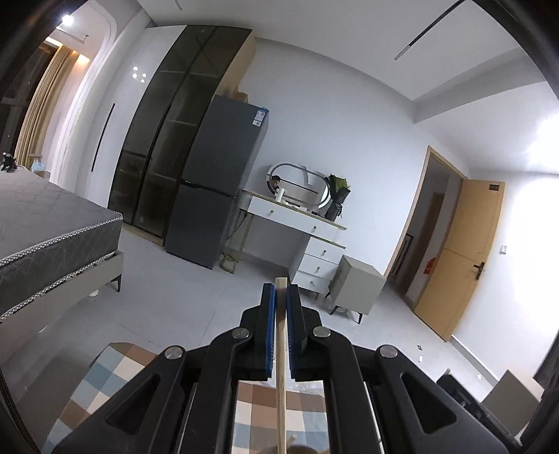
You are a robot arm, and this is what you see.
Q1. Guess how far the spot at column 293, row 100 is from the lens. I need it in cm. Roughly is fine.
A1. approximately 193 centimetres

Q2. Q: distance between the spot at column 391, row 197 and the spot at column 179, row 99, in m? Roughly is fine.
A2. approximately 2.42 metres

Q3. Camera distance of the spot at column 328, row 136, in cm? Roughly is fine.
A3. approximately 202 centimetres

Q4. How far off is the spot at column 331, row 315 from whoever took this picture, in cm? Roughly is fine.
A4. approximately 175 centimetres

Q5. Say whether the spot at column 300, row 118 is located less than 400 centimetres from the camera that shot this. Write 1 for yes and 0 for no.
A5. 1

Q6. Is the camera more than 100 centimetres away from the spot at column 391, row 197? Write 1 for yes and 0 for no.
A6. 1

